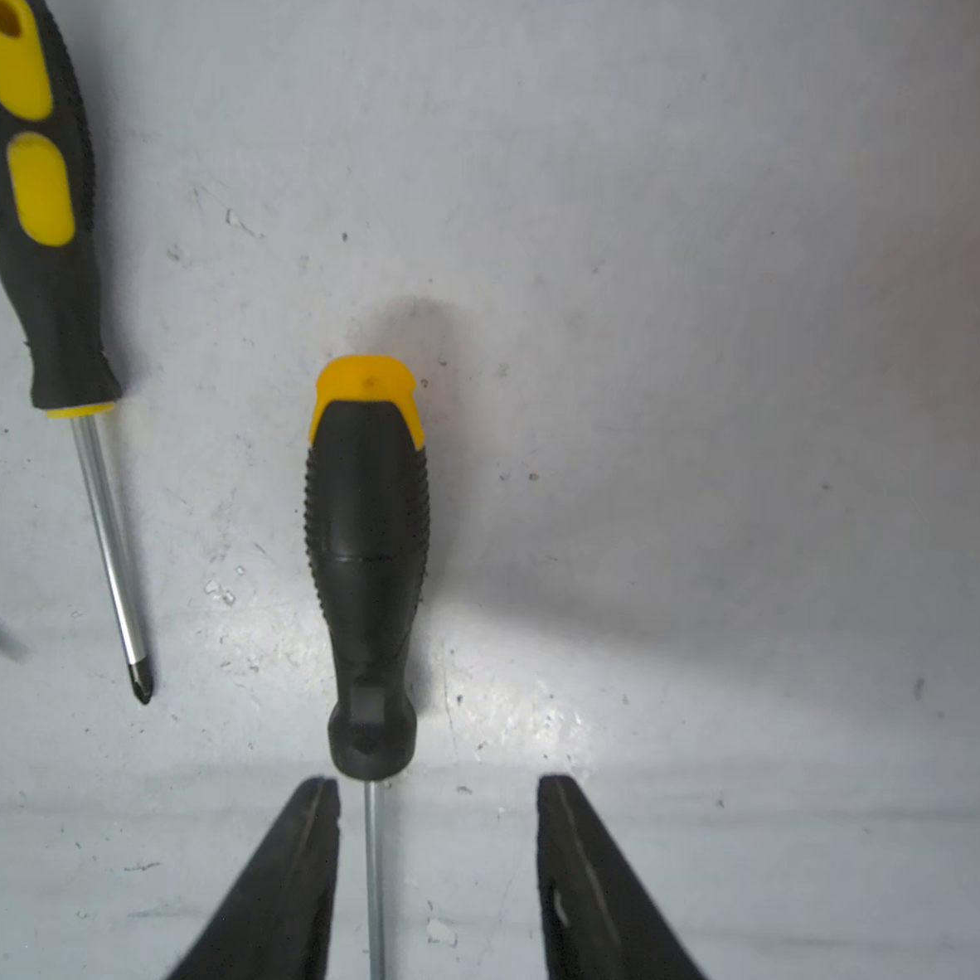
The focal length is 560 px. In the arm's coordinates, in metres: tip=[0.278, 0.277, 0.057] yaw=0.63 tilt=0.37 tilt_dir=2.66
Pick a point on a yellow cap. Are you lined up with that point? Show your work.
Yellow cap: pixel (370, 381)
Spot straight below the gripper: (470, 691)
Error right in the image ≈ -0.017 m
Error up in the image ≈ 0.068 m
Image right, in the arm's axes = (cos(yaw), sin(yaw)) = (cos(0.63), sin(0.63)) = (0.808, 0.589)
Image up, in the arm's axes = (-sin(yaw), cos(yaw)) = (-0.589, 0.808)
Move = error right * image right + error up * image up = -0.017 * (0.808, 0.589) + 0.068 * (-0.589, 0.808) = (-0.054, 0.045) m
New position = tip + move = (0.278, 0.277) + (-0.054, 0.045) = (0.224, 0.322) m
Distance to move = sqrt((-0.054)^2 + 0.045^2) = 0.070 m
Lined up (within 0.02 m)? 0.070 >= 0.02, so no
